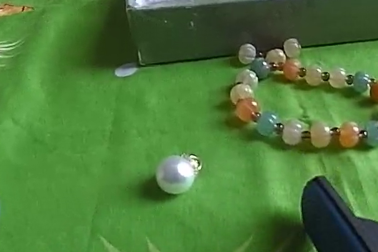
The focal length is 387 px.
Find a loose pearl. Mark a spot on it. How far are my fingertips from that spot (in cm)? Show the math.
Where the fingertips would meet: at (149, 178), depth ≈ 13.1 cm
Loose pearl: at (173, 176), depth ≈ 13.1 cm
Ahead = object depth - fingertip depth = 13.1 - 13.1 = 0.0 cm
Right of the fingertips ≈ 0.9 cm
Down from the fingertips ≈ -0.1 cm
Total distance = √(ahead² + right² + down²) = √(0.0² + 0.9² + (-0.1)²) = 0.9 cm
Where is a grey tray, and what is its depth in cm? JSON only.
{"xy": [333, 25], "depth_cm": 18.6}
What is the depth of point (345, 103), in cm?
15.6
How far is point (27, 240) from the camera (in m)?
0.126
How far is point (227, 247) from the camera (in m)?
0.113
